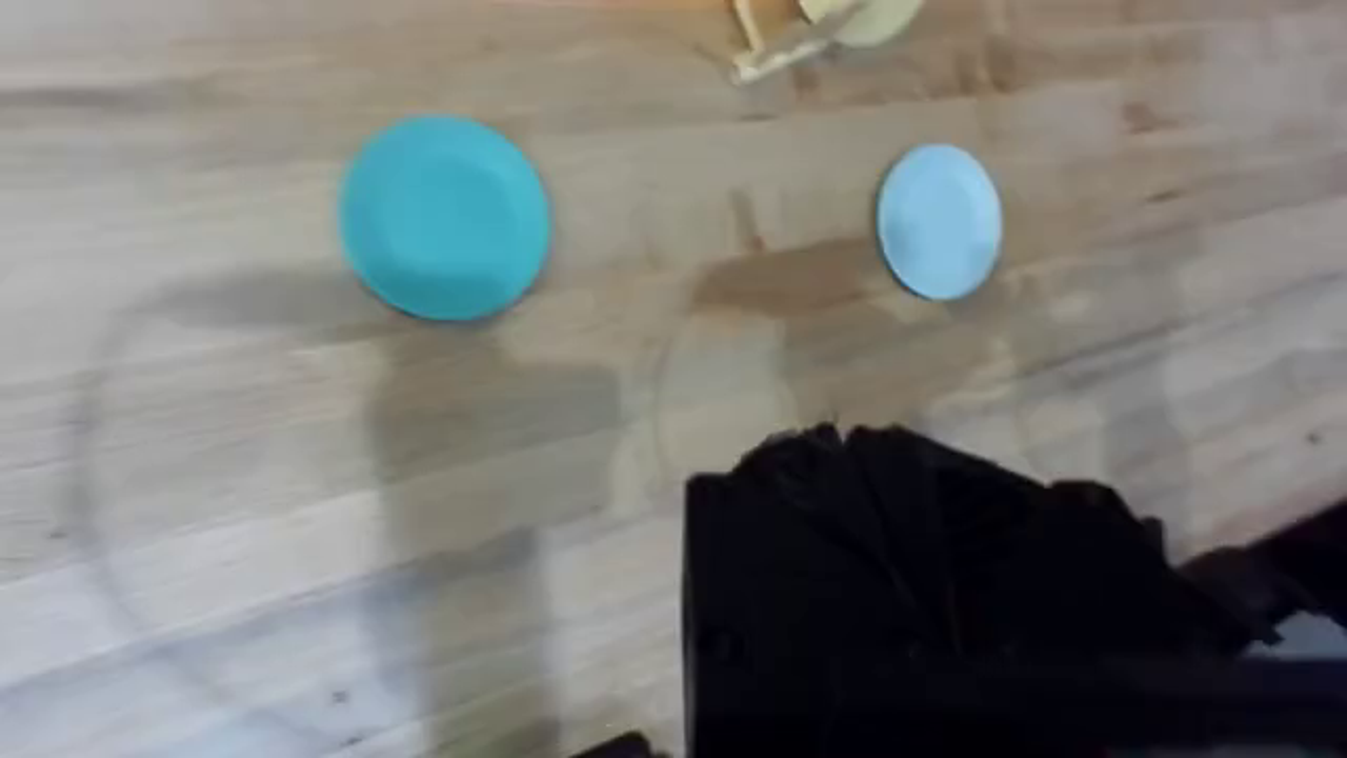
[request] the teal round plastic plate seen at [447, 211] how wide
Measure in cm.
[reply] approximately 11.2 cm
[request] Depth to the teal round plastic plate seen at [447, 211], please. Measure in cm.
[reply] approximately 43.3 cm
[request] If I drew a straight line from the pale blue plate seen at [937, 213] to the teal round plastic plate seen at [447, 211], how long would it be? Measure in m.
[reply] approximately 0.353 m
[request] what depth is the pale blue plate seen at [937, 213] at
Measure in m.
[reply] approximately 0.569 m
